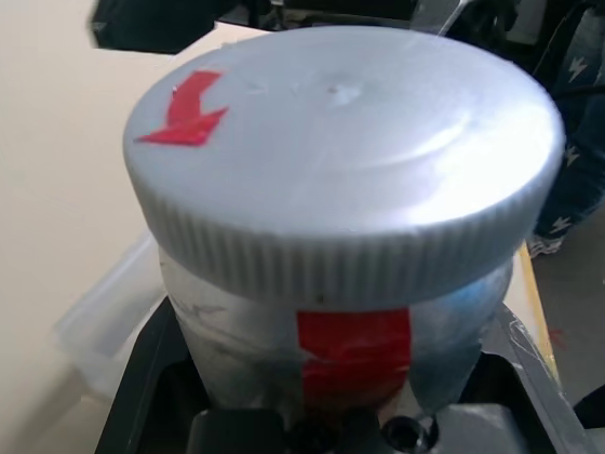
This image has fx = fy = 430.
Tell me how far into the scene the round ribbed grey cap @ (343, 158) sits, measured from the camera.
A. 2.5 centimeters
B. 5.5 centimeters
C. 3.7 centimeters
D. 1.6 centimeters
B
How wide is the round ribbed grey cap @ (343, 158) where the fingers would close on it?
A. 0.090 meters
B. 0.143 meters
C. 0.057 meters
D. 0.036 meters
C
